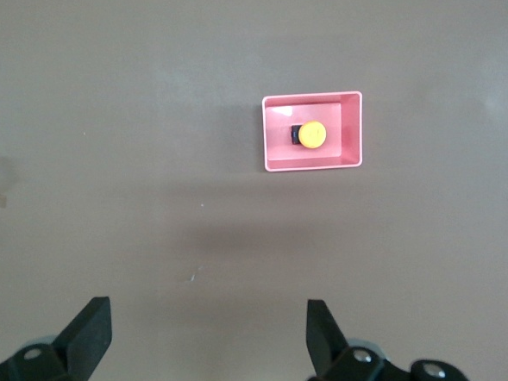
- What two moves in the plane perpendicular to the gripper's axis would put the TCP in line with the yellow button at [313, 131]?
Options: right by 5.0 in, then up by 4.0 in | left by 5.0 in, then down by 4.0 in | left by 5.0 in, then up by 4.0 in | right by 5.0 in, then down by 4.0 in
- right by 5.0 in, then up by 4.0 in
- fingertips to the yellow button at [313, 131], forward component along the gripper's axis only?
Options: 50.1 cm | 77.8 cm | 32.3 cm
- 32.3 cm
